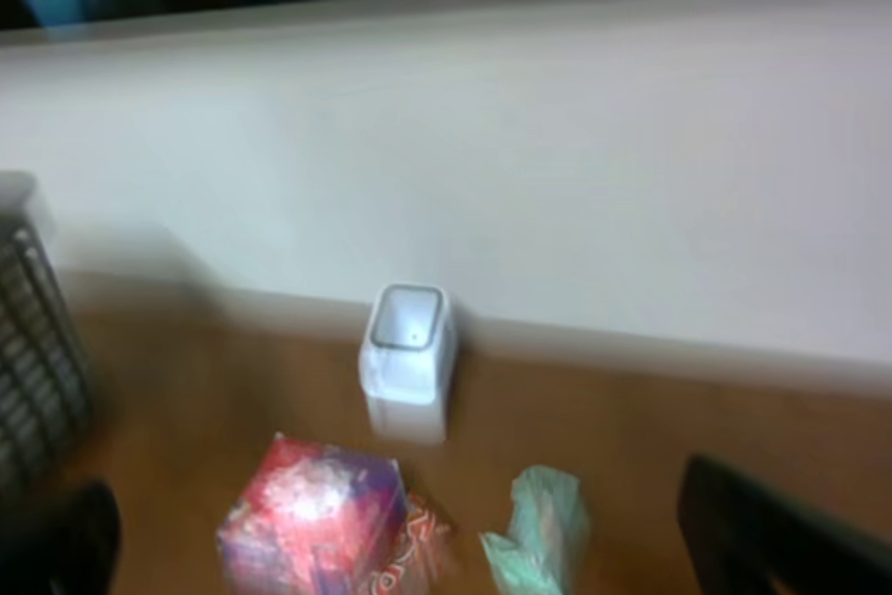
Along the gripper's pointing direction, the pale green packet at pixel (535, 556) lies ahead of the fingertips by 10 in.
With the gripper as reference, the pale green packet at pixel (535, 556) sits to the right.
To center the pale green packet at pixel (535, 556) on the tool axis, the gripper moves 5 in right and 12 in down.
